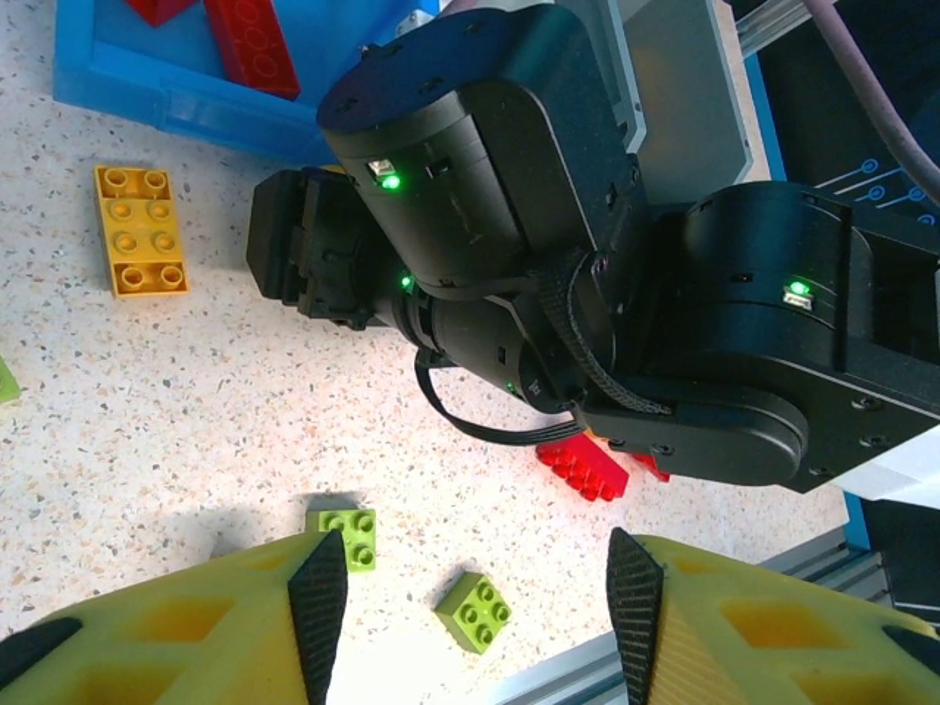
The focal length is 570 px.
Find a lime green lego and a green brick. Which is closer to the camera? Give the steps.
Lime green lego: at (475, 613), depth ~ 32.6 cm
Green brick: at (8, 385), depth ~ 23.3 cm
Compare the depths: 23.3 < 32.6
Answer: green brick
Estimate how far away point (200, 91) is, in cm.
25.9
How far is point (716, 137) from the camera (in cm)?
46.5
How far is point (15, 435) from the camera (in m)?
0.238
